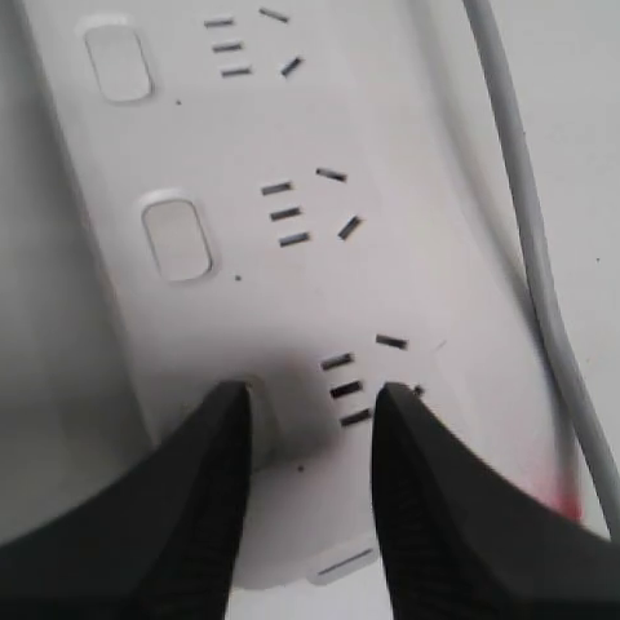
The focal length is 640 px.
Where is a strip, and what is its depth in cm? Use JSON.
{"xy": [282, 299], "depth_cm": 14.2}
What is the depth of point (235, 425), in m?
0.102
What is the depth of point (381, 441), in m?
0.108
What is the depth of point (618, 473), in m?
0.191
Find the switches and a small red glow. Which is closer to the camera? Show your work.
Switches: at (178, 235), depth ≈ 13.7 cm
Small red glow: at (558, 490), depth ≈ 18.6 cm
Comparison: 13.7 < 18.6
Answer: switches
